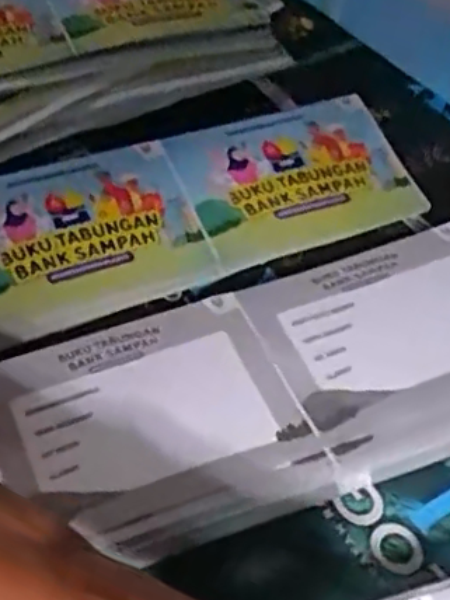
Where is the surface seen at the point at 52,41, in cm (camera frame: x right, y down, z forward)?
(-12.6, -18.7, 59.4)

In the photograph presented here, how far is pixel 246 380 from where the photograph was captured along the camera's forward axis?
16.55 inches

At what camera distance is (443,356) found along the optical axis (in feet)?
1.436

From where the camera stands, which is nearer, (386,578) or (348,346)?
(386,578)

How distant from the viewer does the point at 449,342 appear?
0.443 meters

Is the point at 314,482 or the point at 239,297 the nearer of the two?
the point at 314,482

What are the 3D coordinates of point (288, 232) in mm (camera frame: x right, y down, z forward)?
(40, -43, 524)

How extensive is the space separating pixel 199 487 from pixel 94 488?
5.1cm

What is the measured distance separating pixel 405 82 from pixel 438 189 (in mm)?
105

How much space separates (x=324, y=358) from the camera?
1.426 ft

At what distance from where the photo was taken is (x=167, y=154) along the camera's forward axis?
21.35 inches

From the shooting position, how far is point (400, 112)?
625 millimetres

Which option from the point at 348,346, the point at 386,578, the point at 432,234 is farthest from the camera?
the point at 432,234

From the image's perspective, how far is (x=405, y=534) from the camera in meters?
0.404

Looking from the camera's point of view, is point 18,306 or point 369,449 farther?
point 18,306

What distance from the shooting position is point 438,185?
593mm

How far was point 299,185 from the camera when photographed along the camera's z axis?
1.783 feet

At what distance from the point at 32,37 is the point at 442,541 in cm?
44.7

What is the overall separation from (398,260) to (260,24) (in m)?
0.249

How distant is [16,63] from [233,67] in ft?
0.520

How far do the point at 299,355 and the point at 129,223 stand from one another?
0.483 feet

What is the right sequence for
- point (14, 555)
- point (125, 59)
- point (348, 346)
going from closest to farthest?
point (14, 555) < point (348, 346) < point (125, 59)

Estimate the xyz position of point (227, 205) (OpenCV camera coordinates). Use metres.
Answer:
(0.002, -0.061, 0.528)
